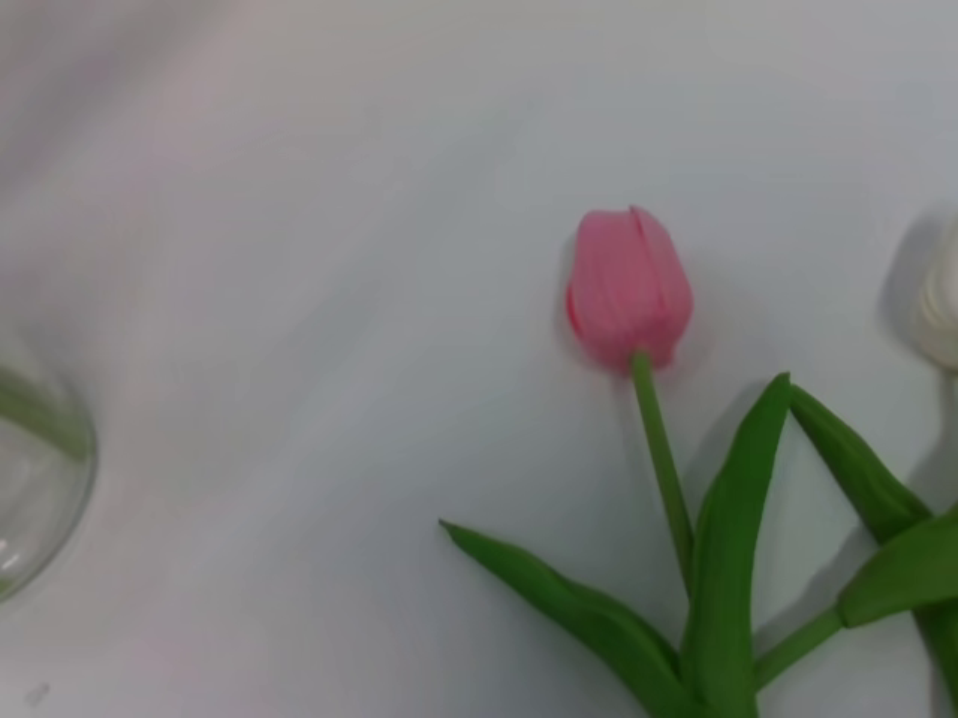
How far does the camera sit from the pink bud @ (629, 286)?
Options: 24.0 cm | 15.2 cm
24.0 cm
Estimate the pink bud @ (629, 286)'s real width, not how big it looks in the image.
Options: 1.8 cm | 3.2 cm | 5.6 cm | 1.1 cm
3.2 cm
